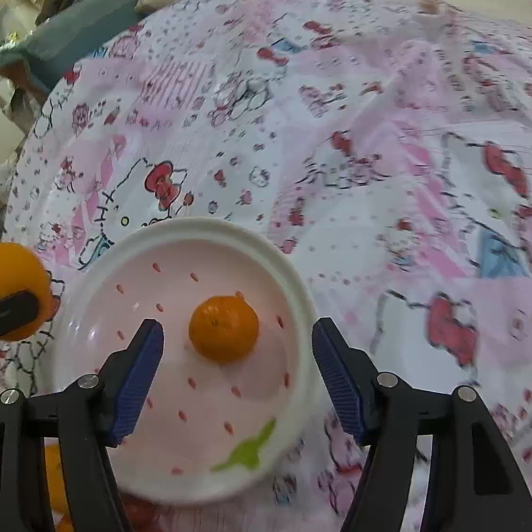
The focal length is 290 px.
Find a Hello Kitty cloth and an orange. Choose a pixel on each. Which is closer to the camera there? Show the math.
Hello Kitty cloth: pixel (431, 157), depth ≈ 19.3 cm
Orange: pixel (224, 326), depth ≈ 16.3 cm
Compare the depths: 16.3 < 19.3
Closer to the camera: orange
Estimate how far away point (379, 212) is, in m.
0.188
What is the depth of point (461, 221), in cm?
16.0
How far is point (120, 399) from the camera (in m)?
0.071
